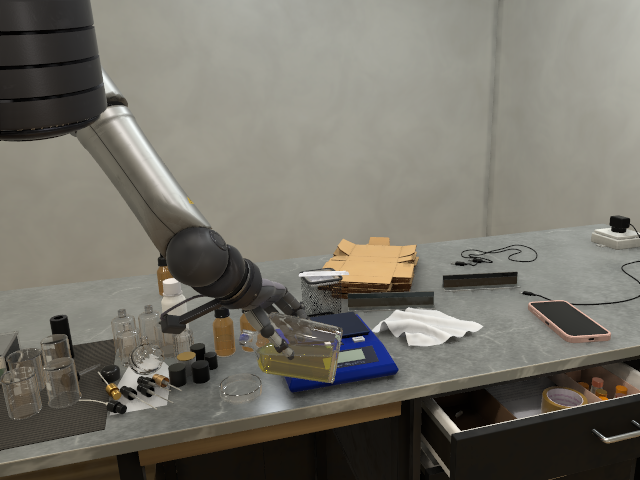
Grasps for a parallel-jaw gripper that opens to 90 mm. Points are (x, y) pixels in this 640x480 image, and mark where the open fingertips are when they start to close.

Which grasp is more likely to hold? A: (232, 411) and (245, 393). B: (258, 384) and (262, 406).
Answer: A

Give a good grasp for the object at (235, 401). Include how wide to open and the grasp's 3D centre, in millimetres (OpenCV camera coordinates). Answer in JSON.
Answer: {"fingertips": [[234, 392], [248, 411]], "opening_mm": 56, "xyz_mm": [-110, 227, 726]}

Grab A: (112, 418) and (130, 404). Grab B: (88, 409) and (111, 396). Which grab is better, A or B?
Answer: A

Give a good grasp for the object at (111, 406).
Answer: [[105, 417], [126, 403]]

